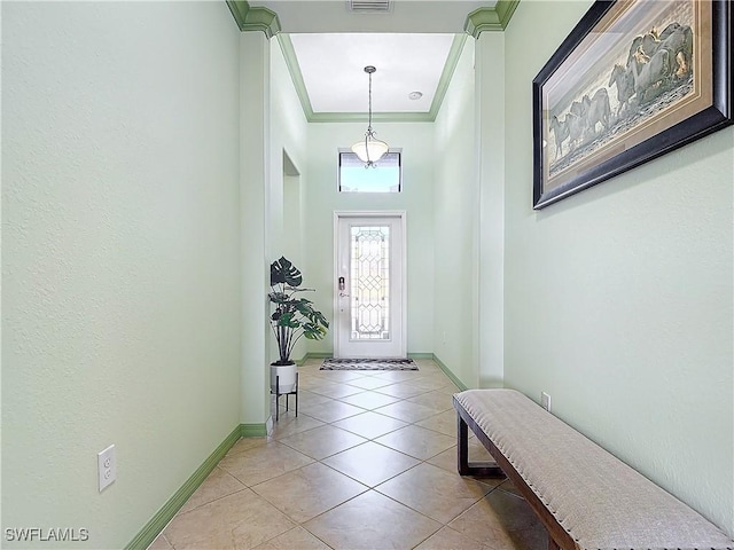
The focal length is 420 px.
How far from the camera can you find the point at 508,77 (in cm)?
264

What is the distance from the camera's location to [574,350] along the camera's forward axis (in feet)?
5.85

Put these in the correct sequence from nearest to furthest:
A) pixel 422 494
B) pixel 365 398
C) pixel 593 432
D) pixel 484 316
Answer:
pixel 593 432, pixel 422 494, pixel 484 316, pixel 365 398

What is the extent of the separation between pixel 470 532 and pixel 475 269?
61.8 inches

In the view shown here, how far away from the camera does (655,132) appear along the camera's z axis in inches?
48.6

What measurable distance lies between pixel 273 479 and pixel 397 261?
3.76 metres

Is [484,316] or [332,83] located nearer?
[484,316]

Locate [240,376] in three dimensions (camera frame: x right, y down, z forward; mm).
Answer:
(-833, 667, 2752)

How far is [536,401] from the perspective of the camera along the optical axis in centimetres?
217

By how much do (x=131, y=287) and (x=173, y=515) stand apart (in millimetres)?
1051

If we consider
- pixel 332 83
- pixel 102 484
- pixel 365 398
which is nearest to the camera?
pixel 102 484

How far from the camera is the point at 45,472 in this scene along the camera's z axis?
1.10 m

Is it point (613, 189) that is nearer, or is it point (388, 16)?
point (613, 189)

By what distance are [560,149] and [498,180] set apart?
828 millimetres

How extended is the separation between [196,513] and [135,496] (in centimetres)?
40

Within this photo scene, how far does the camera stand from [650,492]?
114 centimetres

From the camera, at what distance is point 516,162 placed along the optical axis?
251 centimetres

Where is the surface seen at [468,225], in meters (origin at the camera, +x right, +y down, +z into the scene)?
(0.87, -0.43, 3.57)

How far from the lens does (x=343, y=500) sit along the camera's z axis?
1.96m

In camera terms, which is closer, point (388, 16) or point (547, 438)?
point (547, 438)

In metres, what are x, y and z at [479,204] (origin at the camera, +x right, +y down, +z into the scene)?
(0.74, -0.46, 2.73)

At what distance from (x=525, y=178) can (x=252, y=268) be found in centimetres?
177

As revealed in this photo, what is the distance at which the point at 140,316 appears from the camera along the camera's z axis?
1536 millimetres
